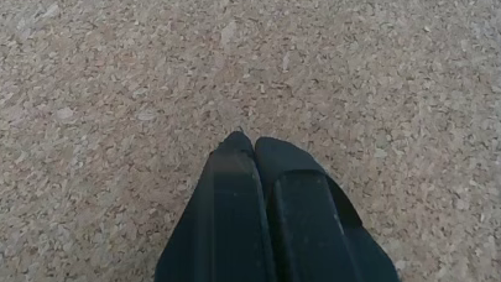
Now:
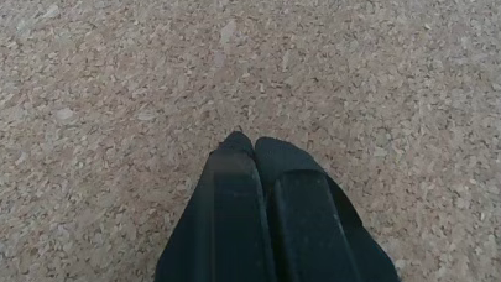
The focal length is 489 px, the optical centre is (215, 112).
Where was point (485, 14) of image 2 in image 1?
[484, 17]
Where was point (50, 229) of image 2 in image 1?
[49, 228]
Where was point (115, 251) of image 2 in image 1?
[115, 251]
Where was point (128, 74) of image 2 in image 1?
[128, 74]
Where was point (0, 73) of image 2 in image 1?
[0, 72]
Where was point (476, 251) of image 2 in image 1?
[476, 252]
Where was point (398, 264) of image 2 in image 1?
[399, 264]
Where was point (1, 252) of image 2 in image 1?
[1, 252]
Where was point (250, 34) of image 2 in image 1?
[251, 34]
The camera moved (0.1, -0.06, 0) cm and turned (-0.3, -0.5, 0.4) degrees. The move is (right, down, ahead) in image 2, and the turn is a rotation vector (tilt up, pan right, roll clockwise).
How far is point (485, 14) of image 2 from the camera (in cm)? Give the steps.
Same point in image 1: (484, 17)
Lens distortion: small
With the camera's turn undone = (484, 17) rotated by (0.3, 0.5, -0.4) degrees = (489, 12)
Disparity in x = 489 - 485 = 4 px, too small to triangulate
Depth by eye ≈ 12.9 cm
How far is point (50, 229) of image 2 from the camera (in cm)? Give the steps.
Same point in image 1: (49, 228)
Lens distortion: small
With the camera's turn undone = (49, 228) rotated by (0.3, 0.5, -0.4) degrees = (55, 226)
Disparity in x = 55 - 50 = 5 px, too small to triangulate
Depth by eye ≈ 9.7 cm
